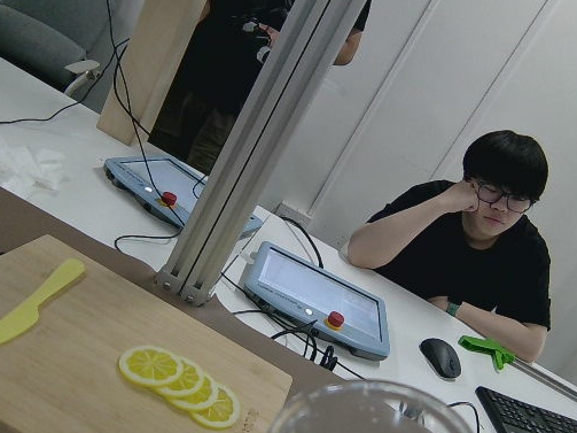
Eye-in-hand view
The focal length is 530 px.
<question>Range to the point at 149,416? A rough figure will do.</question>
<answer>Approx. 0.47 m</answer>
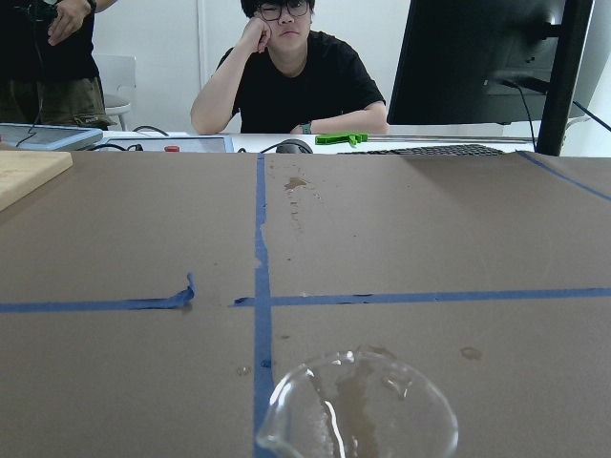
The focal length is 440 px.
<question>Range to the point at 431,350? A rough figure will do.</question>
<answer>Approx. 0.24 m</answer>
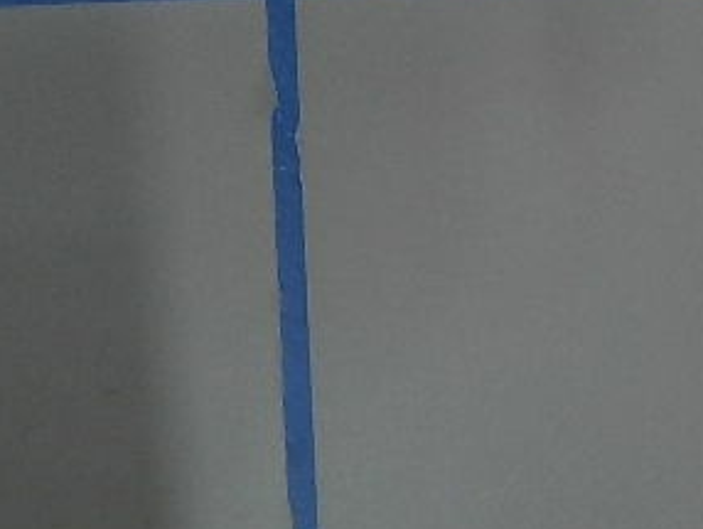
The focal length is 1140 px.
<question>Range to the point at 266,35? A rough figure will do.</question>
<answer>Approx. 0.39 m</answer>
